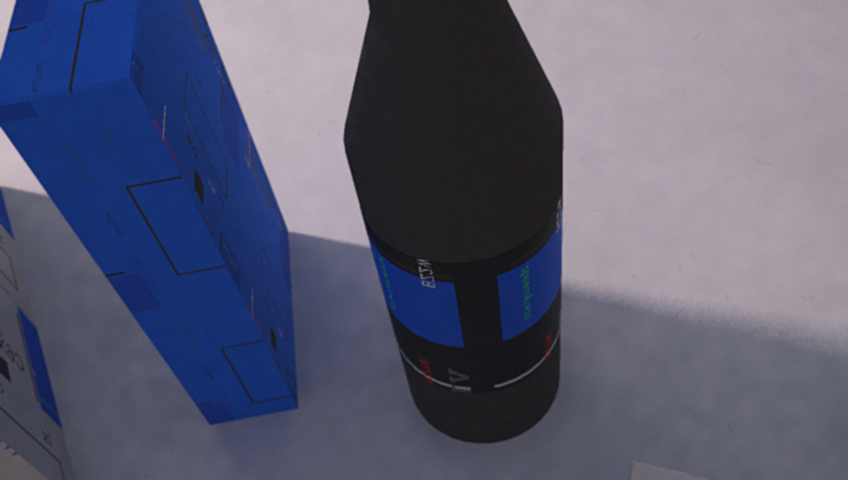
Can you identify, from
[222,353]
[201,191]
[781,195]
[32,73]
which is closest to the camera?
[32,73]

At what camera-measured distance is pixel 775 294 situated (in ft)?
1.141

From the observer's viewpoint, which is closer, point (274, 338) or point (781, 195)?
point (274, 338)

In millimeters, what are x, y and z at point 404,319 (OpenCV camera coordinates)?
(-6, 25, 271)

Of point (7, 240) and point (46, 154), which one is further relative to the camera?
point (7, 240)

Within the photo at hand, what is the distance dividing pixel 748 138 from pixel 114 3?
29.2 centimetres

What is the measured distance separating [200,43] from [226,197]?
5.3 cm

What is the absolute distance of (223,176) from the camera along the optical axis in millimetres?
284

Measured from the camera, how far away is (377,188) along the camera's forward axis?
0.221 m

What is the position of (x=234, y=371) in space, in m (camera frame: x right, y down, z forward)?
(-0.069, 0.048, 0.312)

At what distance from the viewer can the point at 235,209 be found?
0.293 metres

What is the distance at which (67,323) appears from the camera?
0.381 m

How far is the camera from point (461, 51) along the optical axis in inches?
7.63

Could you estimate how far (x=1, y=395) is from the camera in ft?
0.970

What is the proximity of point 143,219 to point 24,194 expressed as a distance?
22.8 cm

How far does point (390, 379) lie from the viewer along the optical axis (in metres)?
0.344

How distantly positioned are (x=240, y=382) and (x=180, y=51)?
126 millimetres

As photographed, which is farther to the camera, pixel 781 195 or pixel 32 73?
pixel 781 195

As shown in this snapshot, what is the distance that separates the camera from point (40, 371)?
355 mm

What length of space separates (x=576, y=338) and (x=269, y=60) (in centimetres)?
24.2

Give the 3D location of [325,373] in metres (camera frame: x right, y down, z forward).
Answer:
(-0.040, 0.054, 0.350)

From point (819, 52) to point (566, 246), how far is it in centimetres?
17.6

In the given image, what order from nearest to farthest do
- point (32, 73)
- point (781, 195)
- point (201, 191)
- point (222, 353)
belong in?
1. point (32, 73)
2. point (201, 191)
3. point (222, 353)
4. point (781, 195)
